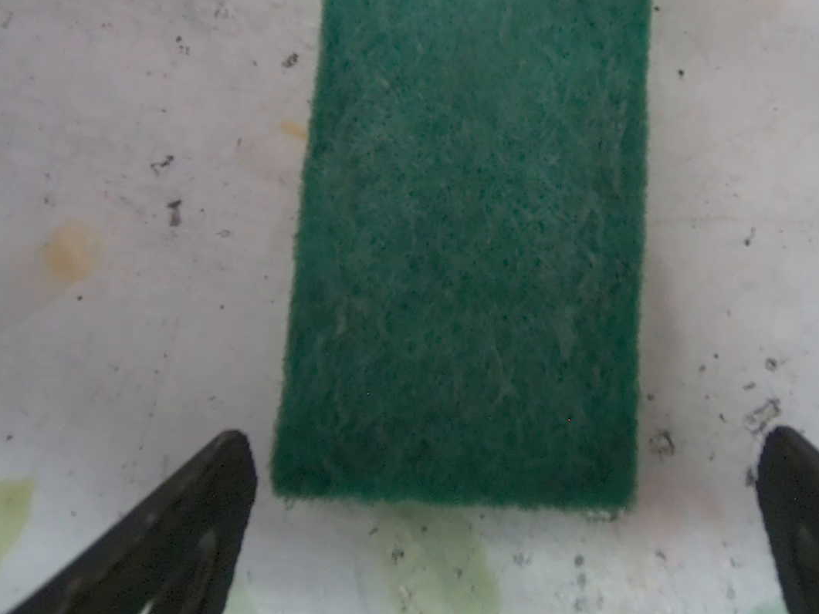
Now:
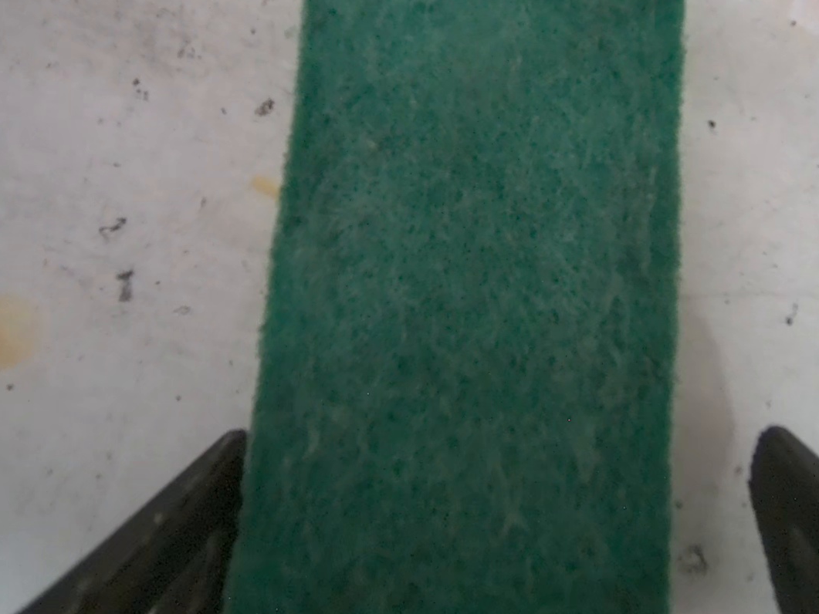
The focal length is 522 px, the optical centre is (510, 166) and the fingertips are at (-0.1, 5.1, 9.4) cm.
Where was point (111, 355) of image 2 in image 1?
[164, 271]
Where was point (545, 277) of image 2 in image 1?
[532, 193]
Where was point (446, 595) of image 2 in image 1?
[452, 449]
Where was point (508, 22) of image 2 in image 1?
out of view
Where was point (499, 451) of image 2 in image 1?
[494, 335]
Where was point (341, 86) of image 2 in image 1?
[358, 34]
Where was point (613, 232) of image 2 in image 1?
[589, 156]
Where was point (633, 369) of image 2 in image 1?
[606, 269]
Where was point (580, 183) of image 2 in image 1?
[561, 115]
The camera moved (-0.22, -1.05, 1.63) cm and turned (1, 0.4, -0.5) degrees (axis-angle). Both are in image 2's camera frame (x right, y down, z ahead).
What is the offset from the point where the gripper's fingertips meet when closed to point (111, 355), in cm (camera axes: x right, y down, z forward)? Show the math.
In image 1: (164, 271)
Lens distortion: small
Without the rotation = (164, 271) rotated by (-1, -0.4, 0.5) degrees = (157, 278)
Parallax in y = 278 - 355 = -77 px
Pixels from centre = 278 - 166 = 112 px
Depth = (focal length * move down - pixels from centre * move ahead) / parallax = (522 * (-1.05) - 112 * 1.63) / (-77) = (-548.1 - 182.56) / (-77) = -730.66 / (-77) = 9.5 cm
Right of the camera ~ -7.3 cm
Down from the camera ~ 3.2 cm
From the fingertips = (right, down, depth) - fingertips = (-7.3, 3.2, 9.5) - (-0.1, 5.1, 9.4) = (-7.2, -1.9, 0.1) cm
Between the fingers? no
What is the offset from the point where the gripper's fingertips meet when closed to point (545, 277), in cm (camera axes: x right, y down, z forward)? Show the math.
In image 1: (532, 193)
Lens distortion: small
Without the rotation = (532, 193) rotated by (-1, -0.4, 0.5) degrees = (528, 202)
Parallax in y = 202 - 277 = -75 px
Pixels from centre = 202 - 166 = 36 px
Depth = (focal length * move down - pixels from centre * move ahead) / parallax = (522 * (-1.05) - 36 * 1.63) / (-75) = (-548.1 - 58.68) / (-75) = -606.78 / (-75) = 8.1 cm
Right of the camera = (x - centre x) * depth / focal length = (545 - 510) * 8.1 / 522 = 0.5 cm
Down from the camera = (y - centre y) * depth / focal length = (277 - 166) * 8.1 / 522 = 1.7 cm
From the fingertips = (right, down, depth) - fingertips = (0.5, 1.7, 8.1) - (-0.1, 5.1, 9.4) = (0.6, -3.4, -1.3) cm
Between the fingers? no
